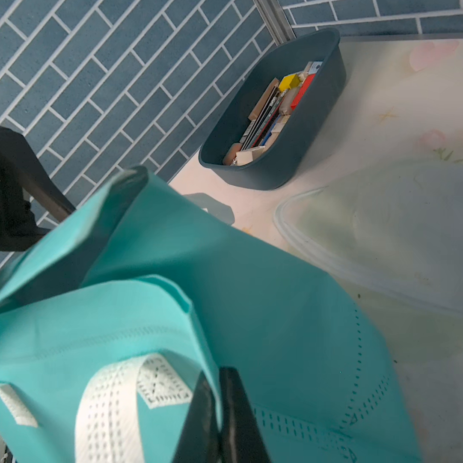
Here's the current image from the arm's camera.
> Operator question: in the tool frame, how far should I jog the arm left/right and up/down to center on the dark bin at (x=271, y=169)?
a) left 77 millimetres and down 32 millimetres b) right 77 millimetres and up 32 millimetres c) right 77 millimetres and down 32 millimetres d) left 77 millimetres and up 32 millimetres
c
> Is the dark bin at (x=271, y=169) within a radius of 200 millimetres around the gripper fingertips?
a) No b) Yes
a
